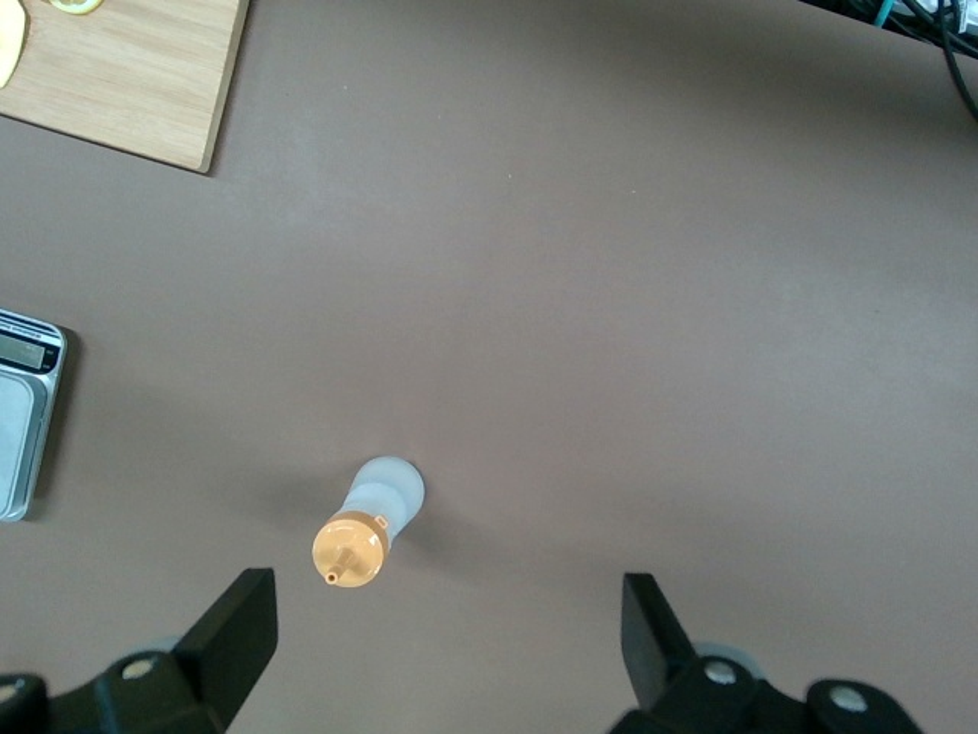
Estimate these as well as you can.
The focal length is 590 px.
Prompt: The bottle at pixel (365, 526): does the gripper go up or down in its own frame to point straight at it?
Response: To aim directly at the bottle at pixel (365, 526), the end effector must shift, in its own frame, down.

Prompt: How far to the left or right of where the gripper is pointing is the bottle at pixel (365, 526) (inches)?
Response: Relative to the jaws, the side-to-side position of the bottle at pixel (365, 526) is 3.1in to the left.

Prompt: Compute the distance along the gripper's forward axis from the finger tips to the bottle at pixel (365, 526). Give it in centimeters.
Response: Along where the gripper points, the separation between its tips and the bottle at pixel (365, 526) is 26.3cm.

